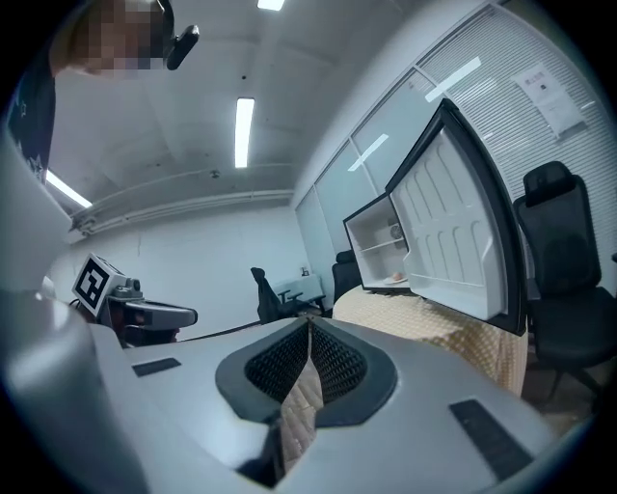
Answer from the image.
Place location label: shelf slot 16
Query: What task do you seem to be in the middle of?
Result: Possibly putting items in or taking them from a mini fridge
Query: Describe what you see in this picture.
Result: A wide-angle view over a gripper shows an office-like room with a small open fridge on a cloth-covered table, several black chairs, a person at the upper left and another device bearing a black-and-white marker.
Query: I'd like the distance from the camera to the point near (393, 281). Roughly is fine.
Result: 0.7 m
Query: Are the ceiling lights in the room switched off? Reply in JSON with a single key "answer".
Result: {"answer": "no"}
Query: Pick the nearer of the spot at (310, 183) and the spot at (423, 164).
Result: the spot at (423, 164)
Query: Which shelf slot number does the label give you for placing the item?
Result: The label gives shelf slot 16.
